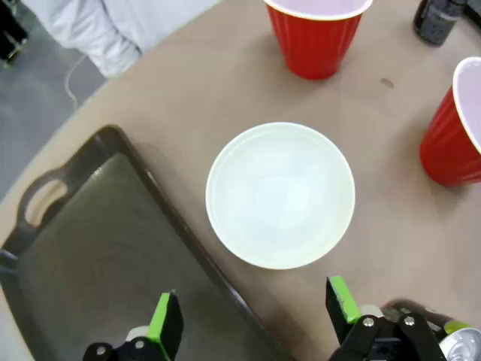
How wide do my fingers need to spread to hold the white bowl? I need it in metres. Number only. 0.111
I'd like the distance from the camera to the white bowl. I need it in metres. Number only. 0.206
